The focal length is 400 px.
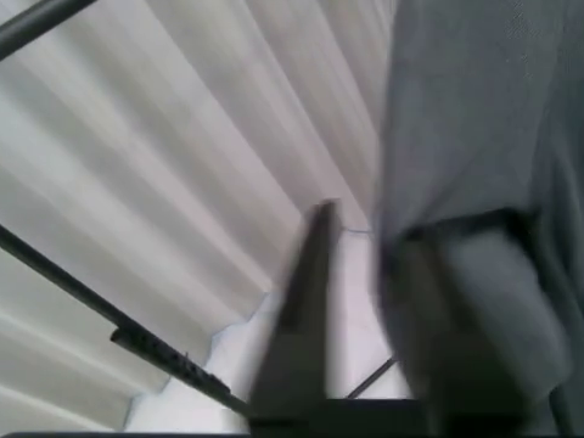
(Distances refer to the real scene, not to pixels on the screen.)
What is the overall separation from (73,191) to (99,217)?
10.2cm

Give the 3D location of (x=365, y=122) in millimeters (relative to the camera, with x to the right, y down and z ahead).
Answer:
(253, -329, 1333)

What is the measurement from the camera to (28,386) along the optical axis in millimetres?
1273

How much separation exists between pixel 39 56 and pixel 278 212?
0.786m

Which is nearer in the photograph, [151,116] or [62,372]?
[151,116]

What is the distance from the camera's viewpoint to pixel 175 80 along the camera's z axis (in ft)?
3.502

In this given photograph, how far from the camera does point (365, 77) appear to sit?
1279 mm

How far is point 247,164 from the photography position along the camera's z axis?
1269 millimetres

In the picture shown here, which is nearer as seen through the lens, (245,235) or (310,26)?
(310,26)

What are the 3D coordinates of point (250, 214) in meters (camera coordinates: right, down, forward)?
(-0.140, -0.014, 1.383)

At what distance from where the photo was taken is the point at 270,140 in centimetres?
126.7

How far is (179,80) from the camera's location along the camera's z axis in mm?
1070

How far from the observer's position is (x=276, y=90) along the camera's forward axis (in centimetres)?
118.1

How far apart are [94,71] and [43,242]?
0.475 meters

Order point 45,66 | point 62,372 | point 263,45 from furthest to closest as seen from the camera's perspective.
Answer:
point 62,372 → point 263,45 → point 45,66

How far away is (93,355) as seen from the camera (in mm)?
1334

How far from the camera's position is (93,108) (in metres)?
1.018

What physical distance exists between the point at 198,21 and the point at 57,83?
365 millimetres

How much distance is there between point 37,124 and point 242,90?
0.514 meters

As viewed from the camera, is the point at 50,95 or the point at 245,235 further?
the point at 245,235

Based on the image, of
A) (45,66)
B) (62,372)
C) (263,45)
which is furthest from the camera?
(62,372)

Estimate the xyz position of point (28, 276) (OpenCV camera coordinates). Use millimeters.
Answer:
(-713, 158, 1129)

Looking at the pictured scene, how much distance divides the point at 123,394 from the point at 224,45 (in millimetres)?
1281
